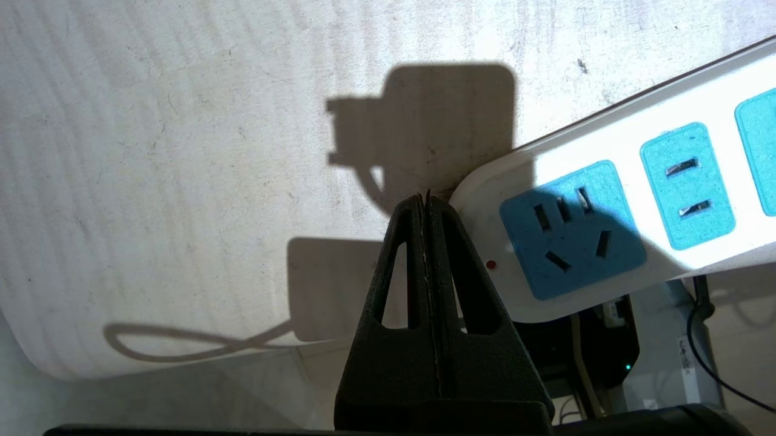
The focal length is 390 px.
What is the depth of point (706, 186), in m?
0.13
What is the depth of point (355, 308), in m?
0.16
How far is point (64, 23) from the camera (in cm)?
14.1
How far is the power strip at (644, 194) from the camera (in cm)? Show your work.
True span ≈ 6.4 cm
Edges: (608, 109), (680, 278)
Apparent span = √((680 - 608)² + (278 - 109)²) = 184 px
Depth = focal length × true span / apparent span = 390 × 6.4 / 184 = 13.6 cm
